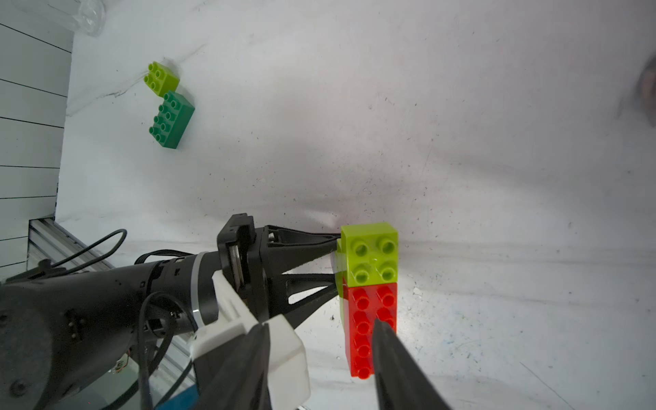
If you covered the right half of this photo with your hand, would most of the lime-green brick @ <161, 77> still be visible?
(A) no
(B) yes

(B) yes

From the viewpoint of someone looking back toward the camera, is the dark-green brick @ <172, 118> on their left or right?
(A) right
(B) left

(A) right

